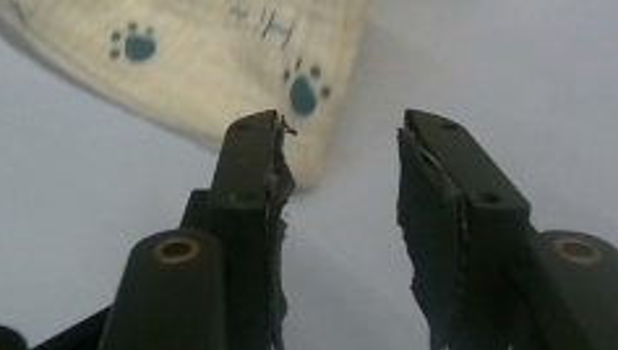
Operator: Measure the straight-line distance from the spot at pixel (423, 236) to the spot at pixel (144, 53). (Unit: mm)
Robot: 128
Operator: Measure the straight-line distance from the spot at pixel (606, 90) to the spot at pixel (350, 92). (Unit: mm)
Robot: 79
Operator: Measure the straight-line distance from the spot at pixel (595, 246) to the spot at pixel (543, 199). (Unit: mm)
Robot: 94
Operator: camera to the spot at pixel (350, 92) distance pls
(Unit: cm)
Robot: 17.8
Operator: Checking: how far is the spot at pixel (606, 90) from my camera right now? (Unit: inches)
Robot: 6.9
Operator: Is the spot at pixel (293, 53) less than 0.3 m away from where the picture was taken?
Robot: Yes.
